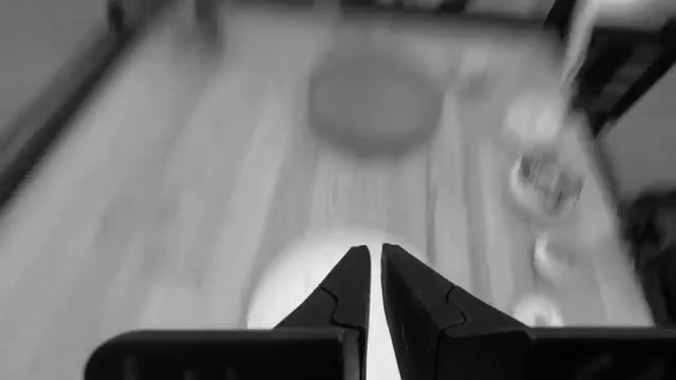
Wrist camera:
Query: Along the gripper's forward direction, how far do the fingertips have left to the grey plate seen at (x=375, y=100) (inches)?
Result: About 16.4 in.
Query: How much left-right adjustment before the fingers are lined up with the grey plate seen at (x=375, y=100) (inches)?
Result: Right: 1.5 in.
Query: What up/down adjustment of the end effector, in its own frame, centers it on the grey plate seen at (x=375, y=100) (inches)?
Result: Up: 0.5 in.
